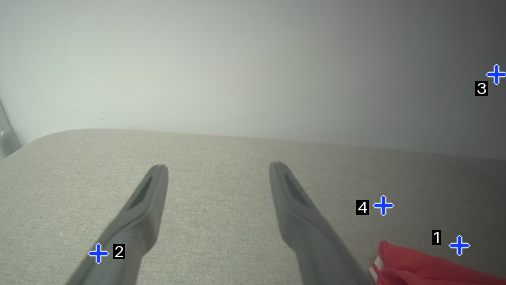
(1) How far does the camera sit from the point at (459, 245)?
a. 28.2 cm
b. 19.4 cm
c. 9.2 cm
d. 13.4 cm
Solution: a
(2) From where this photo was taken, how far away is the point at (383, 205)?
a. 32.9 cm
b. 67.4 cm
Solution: a
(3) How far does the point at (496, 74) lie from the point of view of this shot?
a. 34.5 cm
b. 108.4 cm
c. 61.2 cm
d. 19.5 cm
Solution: c
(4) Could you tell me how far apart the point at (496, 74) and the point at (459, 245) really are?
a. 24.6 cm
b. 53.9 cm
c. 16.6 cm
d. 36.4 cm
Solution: b
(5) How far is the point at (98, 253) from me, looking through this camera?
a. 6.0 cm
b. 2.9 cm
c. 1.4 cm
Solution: a
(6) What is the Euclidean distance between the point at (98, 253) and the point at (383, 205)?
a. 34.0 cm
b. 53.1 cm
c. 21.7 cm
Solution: a
